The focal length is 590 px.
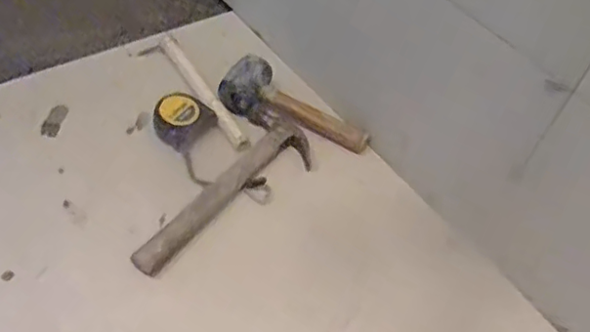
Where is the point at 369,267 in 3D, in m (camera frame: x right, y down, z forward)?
(0.096, 0.130, 0.755)

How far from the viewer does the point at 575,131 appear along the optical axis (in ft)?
2.29

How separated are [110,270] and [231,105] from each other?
11.85 inches

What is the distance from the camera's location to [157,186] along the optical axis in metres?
0.79

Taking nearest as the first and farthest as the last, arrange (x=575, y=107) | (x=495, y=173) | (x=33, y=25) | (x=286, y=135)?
(x=575, y=107) < (x=495, y=173) < (x=286, y=135) < (x=33, y=25)

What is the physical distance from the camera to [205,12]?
1.14 m

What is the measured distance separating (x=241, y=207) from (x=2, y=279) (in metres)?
0.30

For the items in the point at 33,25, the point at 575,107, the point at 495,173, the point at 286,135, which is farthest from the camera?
the point at 33,25

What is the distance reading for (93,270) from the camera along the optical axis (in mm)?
698

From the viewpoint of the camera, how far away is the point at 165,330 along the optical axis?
0.67 m

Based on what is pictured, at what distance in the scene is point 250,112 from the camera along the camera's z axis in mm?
881

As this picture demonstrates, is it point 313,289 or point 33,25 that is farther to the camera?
point 33,25

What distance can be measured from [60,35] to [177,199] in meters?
0.55

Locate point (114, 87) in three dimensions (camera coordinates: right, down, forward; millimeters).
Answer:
(-276, -120, 899)

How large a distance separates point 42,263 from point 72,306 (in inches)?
2.74

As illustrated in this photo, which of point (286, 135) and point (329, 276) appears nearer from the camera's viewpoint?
point (329, 276)

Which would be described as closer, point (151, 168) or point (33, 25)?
point (151, 168)

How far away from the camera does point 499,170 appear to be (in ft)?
2.53

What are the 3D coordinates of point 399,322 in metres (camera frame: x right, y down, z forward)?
(0.123, 0.186, 0.696)

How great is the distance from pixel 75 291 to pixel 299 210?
299 millimetres

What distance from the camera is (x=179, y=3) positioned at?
1155mm

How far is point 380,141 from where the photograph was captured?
88.3 cm

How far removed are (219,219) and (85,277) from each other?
176mm
